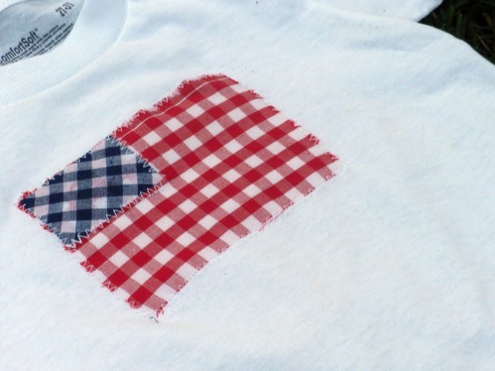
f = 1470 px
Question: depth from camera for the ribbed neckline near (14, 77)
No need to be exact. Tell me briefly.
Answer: About 729 mm from the camera.

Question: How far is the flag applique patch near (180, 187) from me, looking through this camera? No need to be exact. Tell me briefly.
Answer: Its depth is about 709 mm.

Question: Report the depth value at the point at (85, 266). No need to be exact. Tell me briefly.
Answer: Around 690 mm.

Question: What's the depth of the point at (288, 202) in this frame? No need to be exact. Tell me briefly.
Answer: It's about 698 mm away.

